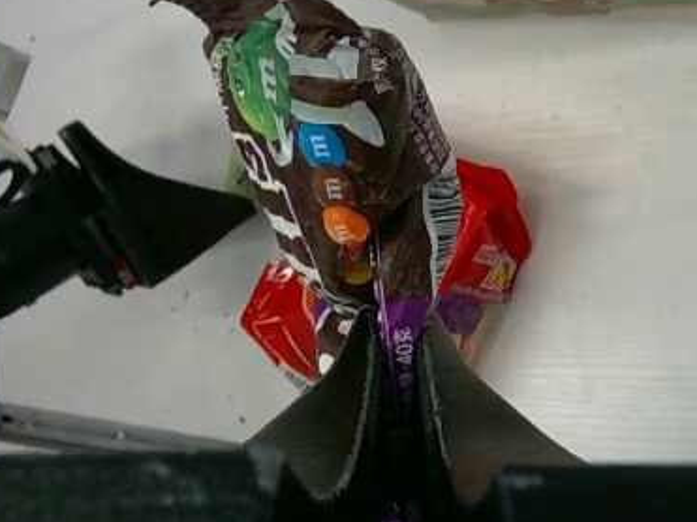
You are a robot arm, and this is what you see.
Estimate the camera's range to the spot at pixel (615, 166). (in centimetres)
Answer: 36.1
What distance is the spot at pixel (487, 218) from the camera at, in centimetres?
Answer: 34.3
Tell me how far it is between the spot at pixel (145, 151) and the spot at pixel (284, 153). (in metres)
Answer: 0.523
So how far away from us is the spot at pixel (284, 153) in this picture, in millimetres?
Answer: 118
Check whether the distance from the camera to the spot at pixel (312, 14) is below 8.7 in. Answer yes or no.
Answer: yes
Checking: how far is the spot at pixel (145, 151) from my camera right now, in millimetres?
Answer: 613
